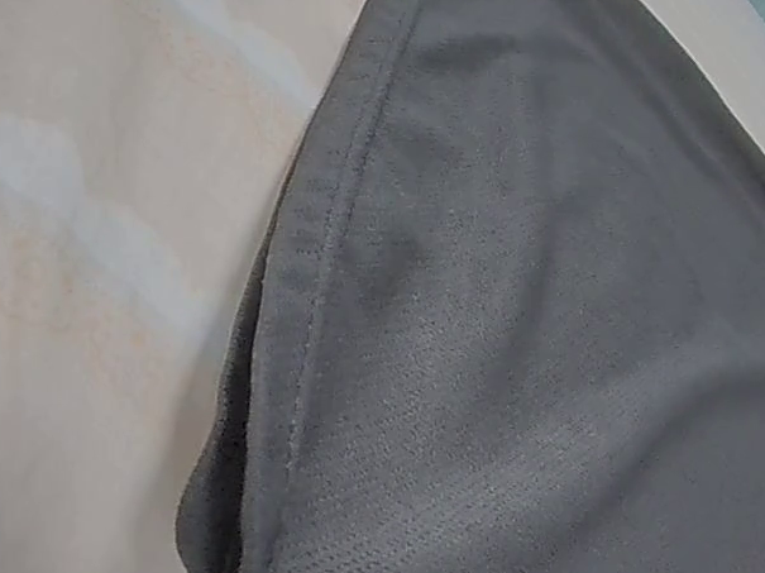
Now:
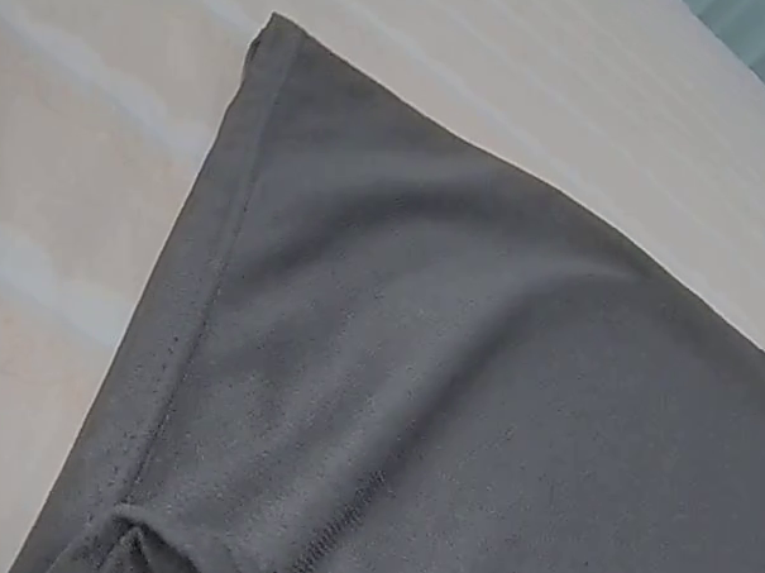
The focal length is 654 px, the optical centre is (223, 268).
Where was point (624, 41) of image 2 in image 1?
out of view
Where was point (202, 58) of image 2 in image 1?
out of view
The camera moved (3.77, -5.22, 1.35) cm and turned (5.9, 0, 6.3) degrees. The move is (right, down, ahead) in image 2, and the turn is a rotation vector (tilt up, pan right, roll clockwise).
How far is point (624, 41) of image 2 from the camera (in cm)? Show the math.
Same point in image 1: out of view, so can't triangulate
Depth: about 57.4 cm
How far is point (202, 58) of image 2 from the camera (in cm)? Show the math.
Same point in image 1: out of view, so can't triangulate
Depth: about 23.8 cm
